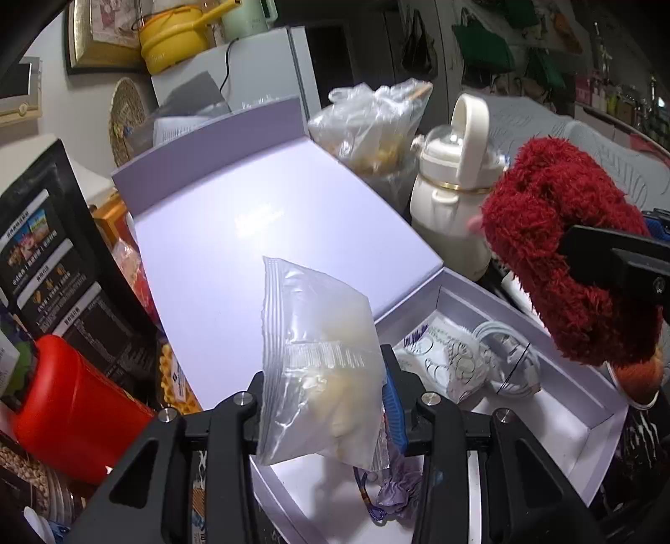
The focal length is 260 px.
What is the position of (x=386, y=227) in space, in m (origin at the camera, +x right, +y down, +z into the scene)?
(0.047, -0.051, 0.225)

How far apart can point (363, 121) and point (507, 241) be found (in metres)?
0.248

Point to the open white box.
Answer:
(586,402)

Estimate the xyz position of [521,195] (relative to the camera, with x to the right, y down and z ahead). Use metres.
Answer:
(0.067, -0.031, 0.070)

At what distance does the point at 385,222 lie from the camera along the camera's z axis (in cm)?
22.7

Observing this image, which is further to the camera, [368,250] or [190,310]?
[368,250]

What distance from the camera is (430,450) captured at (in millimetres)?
61

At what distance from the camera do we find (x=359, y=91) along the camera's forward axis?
0.268 m

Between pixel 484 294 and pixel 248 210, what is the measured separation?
0.218 meters

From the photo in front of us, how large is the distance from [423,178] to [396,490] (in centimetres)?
25.1

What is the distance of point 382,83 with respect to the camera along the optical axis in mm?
2349

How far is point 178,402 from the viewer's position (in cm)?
18.2

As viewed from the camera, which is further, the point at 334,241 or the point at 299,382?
the point at 334,241

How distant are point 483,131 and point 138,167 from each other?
0.309 metres

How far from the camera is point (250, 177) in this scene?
0.238 metres

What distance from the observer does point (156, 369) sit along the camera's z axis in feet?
0.660

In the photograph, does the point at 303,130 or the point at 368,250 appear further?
the point at 303,130

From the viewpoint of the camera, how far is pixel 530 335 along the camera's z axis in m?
0.159
